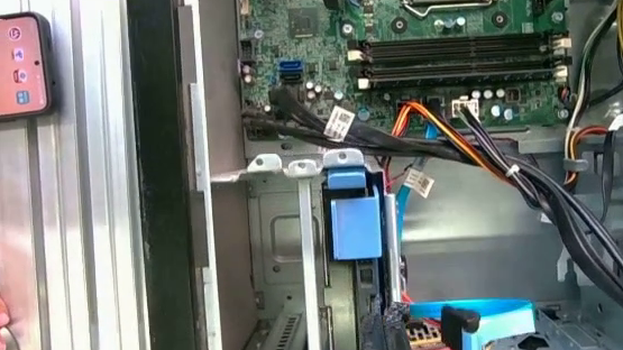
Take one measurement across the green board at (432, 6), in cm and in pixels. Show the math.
True size ≈ 24.4 cm
Edge pixels: (239, 6), (565, 6)
Apparent size = 565 − 239 = 326 px
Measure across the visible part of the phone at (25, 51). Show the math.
True size ≈ 8.0 cm
Edge pixels: (25, 12), (25, 116)
Apparent size = 116 − 12 = 104 px
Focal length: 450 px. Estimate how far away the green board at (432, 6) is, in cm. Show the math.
Depth = focal length × true size / apparent size = 450 × 24.4 / 326 = 33.7 cm
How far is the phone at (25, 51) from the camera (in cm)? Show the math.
Depth = focal length × true size / apparent size = 450 × 8.0 / 104 = 34.6 cm
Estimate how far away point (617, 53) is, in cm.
31.4
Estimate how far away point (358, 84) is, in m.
0.312
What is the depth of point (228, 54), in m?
0.307
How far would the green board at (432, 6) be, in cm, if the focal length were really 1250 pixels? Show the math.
Depth = focal length × true size / apparent size = 1250 × 24.4 / 326 = 93.6 cm
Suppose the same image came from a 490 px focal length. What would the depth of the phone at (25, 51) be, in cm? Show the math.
Depth = focal length × true size / apparent size = 490 × 8.0 / 104 = 37.7 cm
